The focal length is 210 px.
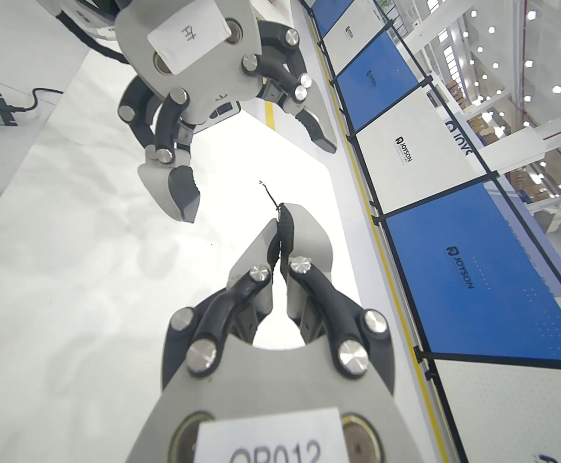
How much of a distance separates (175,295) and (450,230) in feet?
8.112

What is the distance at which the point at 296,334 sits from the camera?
327mm

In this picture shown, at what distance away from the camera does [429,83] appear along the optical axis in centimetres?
231.2

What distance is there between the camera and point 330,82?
11.268ft

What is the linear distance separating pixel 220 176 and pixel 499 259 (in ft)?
7.816

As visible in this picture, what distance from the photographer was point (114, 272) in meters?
0.202

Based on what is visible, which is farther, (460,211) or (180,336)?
(460,211)

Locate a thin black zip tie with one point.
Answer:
(268,192)

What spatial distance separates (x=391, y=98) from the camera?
8.640 ft

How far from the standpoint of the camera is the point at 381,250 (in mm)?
2267

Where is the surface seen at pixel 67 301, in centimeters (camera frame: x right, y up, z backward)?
(-19.3, -7.1, -17.2)

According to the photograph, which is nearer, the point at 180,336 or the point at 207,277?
the point at 180,336

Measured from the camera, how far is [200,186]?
311 mm

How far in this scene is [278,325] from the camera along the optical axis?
1.021 ft

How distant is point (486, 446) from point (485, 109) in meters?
5.221

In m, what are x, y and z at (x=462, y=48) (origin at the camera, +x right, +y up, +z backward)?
(3.567, 3.450, -3.914)

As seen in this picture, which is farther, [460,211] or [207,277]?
[460,211]

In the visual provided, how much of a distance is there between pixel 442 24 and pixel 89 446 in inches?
226.95
